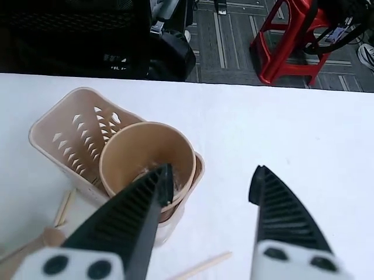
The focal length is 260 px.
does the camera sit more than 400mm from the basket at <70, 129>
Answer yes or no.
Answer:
No.
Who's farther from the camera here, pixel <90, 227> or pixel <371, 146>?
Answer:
pixel <371, 146>
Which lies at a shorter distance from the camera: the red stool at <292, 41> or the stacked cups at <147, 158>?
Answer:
stacked cups
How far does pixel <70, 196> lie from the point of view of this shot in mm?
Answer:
362
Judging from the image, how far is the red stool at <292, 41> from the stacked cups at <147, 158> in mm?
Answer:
999
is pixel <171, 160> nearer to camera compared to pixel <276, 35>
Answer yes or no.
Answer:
Yes.
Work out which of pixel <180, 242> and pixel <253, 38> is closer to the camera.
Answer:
pixel <180, 242>
